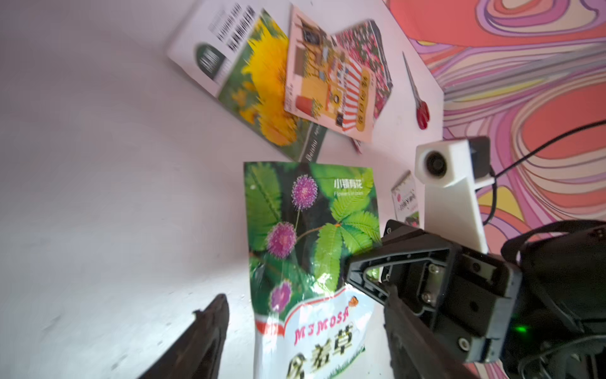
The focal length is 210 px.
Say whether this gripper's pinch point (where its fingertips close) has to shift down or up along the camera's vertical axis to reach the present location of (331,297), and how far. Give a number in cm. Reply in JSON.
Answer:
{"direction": "down", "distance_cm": 1.9}

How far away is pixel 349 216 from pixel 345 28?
293mm

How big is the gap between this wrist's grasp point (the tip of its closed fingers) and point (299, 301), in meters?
0.034

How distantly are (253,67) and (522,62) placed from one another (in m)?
0.759

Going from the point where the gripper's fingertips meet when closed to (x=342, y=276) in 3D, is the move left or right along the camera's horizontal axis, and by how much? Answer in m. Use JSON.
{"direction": "right", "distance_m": 0.027}

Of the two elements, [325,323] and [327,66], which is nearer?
[325,323]

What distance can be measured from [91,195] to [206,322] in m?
0.122

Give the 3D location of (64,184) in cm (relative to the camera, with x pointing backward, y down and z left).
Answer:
(-12.6, -0.1, 14.3)

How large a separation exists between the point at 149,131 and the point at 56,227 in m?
0.074

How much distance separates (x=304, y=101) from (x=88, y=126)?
19.3cm

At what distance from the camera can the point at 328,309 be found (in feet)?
0.461

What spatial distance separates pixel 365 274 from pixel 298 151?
150mm

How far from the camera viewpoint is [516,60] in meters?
0.561

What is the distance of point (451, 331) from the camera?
0.154m

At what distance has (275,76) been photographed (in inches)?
9.06

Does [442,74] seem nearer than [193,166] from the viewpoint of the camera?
No

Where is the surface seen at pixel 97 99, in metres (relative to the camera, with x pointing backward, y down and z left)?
(-0.136, -0.052, 0.133)

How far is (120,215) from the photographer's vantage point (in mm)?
143

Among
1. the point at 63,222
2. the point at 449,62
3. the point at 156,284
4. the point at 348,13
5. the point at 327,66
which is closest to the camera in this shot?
the point at 63,222

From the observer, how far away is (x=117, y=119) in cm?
14.2

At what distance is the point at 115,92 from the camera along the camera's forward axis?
142 mm

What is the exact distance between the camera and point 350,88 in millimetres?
314

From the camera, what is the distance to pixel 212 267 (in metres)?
0.185

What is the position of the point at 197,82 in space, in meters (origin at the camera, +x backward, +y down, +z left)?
(-0.176, -0.081, 0.089)

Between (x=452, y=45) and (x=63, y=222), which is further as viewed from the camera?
(x=452, y=45)

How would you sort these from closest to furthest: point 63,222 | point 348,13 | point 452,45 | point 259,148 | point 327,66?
point 63,222 < point 259,148 < point 327,66 < point 348,13 < point 452,45

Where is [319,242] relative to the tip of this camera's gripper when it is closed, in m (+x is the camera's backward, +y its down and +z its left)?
(-0.039, -0.017, -0.009)
